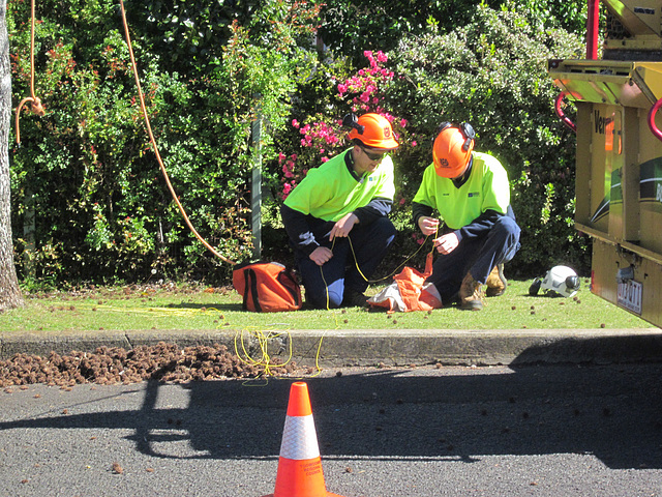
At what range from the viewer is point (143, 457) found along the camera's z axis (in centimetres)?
775

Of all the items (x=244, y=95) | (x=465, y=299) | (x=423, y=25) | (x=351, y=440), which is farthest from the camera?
(x=423, y=25)

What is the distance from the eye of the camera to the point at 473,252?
13.4m

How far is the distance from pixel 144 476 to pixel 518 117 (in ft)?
31.2

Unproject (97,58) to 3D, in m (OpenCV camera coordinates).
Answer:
(-2.42, -1.97, 16.08)

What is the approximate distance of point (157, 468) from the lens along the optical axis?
7.48 m

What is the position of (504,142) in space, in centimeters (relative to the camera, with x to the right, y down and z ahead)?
(180, -110, 1608)

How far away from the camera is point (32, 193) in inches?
625

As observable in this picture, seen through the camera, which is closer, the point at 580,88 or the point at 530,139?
the point at 580,88

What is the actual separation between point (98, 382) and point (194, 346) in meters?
1.07

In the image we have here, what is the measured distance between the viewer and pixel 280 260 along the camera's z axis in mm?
18547

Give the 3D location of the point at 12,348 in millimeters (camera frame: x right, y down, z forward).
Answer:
(-2298, 721, 11211)

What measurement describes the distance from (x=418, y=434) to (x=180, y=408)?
64.6 inches

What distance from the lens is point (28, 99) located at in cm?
1434

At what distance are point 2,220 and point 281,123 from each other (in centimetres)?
374

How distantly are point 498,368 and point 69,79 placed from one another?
22.1ft

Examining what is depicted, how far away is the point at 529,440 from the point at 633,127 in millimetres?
1747

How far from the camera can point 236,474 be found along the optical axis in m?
7.32

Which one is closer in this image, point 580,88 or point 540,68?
point 580,88

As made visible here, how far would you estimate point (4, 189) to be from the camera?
13.5 m

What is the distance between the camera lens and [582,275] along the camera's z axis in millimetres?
17109

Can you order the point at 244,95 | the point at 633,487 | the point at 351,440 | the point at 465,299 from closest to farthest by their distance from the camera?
the point at 633,487
the point at 351,440
the point at 465,299
the point at 244,95
